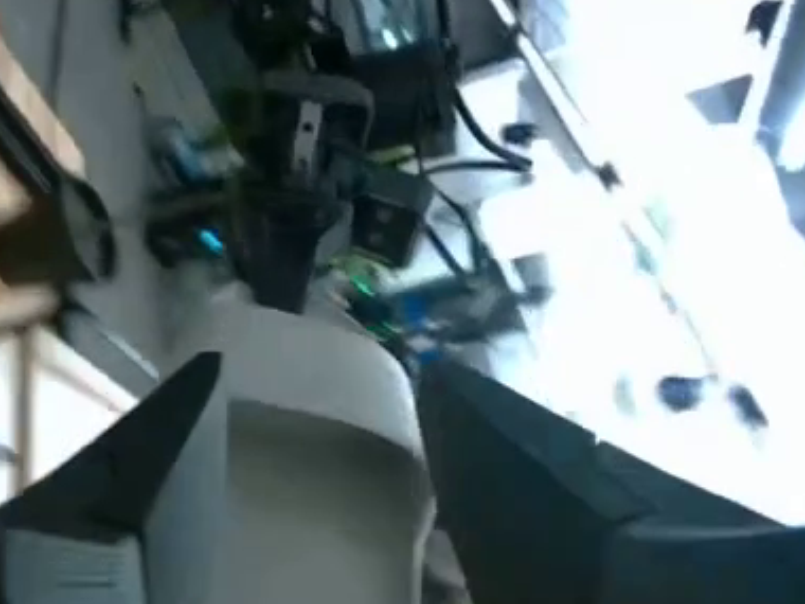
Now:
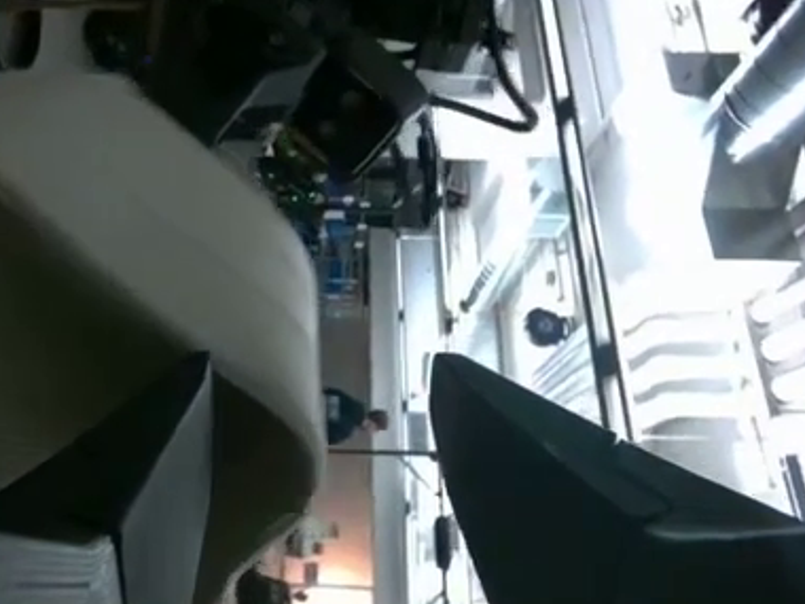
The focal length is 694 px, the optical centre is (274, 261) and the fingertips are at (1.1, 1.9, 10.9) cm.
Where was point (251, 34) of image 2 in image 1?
[302, 216]
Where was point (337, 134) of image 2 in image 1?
[384, 238]
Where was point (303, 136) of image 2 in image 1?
[360, 247]
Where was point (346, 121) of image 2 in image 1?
[387, 230]
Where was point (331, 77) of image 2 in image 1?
[364, 207]
